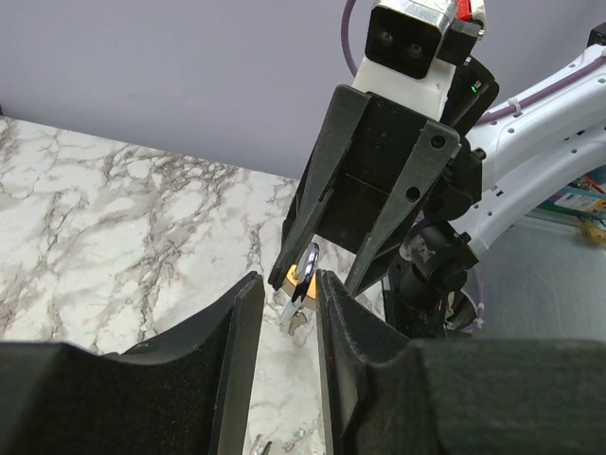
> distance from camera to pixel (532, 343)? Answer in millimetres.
33 millimetres
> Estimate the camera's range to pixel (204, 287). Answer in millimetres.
500 millimetres
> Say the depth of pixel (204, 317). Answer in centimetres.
9.4 centimetres
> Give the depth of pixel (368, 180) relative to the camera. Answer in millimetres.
241 millimetres
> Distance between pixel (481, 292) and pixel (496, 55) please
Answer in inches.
15.2 inches
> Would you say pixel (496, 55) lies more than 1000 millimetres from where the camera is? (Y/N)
N
